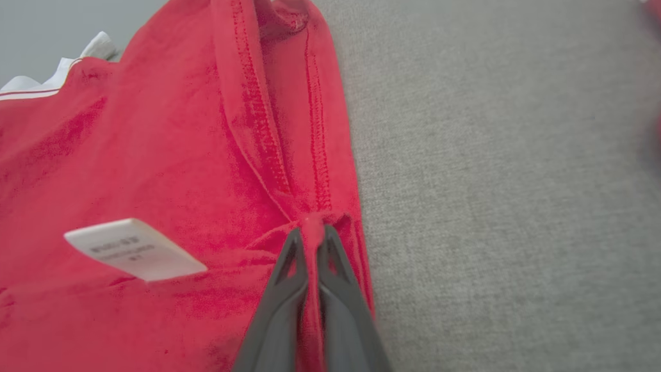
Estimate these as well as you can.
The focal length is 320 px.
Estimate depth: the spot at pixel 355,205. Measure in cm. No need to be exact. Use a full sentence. The distance between the lens and the spot at pixel 355,205 is 12 centimetres.
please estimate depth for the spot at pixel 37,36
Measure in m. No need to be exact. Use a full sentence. Relative to the camera, the spot at pixel 37,36 sits at a depth of 0.59 metres.
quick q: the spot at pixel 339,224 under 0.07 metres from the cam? No.
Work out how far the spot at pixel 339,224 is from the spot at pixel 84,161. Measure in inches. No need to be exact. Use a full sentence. As the crow flies, the spot at pixel 339,224 to the spot at pixel 84,161 is 7 inches.
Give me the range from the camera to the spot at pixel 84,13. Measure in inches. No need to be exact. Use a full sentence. The spot at pixel 84,13 is at a depth of 22 inches.
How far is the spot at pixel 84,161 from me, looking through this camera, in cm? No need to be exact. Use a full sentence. Relative to the camera, the spot at pixel 84,161 sits at a depth of 18 centimetres.
